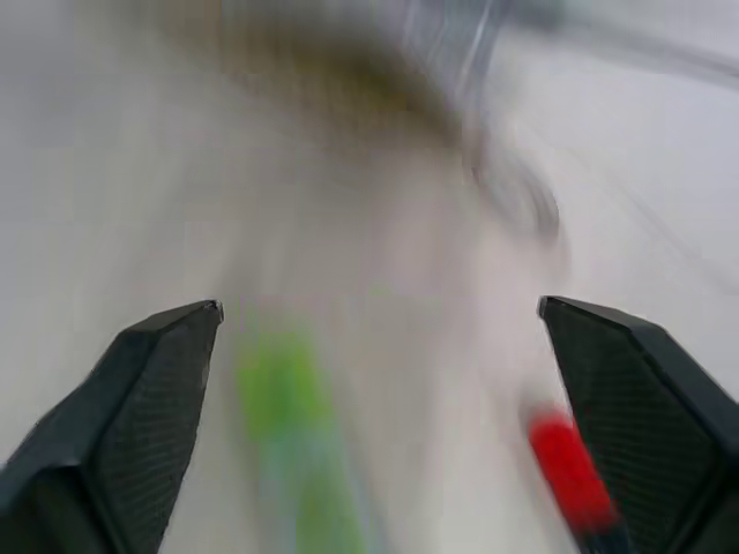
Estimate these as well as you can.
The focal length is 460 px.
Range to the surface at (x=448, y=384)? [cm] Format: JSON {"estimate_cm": 17.1}
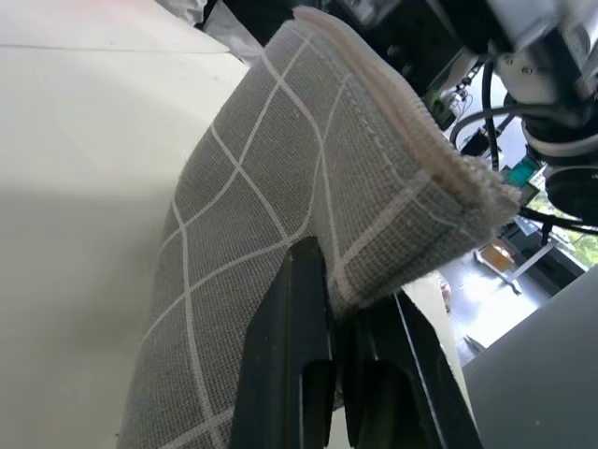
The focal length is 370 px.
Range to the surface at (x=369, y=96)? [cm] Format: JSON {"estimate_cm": 7.9}
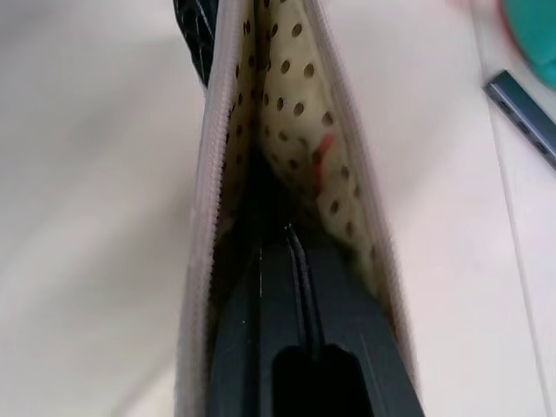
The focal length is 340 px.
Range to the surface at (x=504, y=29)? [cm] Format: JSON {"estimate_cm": 31.3}
